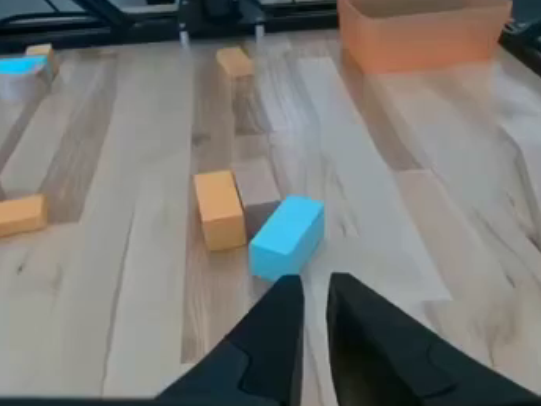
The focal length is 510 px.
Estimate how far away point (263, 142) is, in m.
0.499
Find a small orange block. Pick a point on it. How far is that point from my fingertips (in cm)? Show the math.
Where the fingertips would meet: pixel (316, 297), depth: about 10.9 cm
Small orange block: pixel (220, 208), depth: about 37.0 cm
Forward = object depth - fingertip depth = 37.0 - 10.9 = 26.1 cm
Right of the fingertips: about -4.4 cm
Down from the fingertips: about -2.0 cm
Distance = sqrt(forward^2 + right^2 + down^2) = sqrt(26.1^2 + (-4.4)^2 + (-2.0)^2) = 26.5 cm
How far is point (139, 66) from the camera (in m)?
0.665
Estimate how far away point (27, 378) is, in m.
0.297
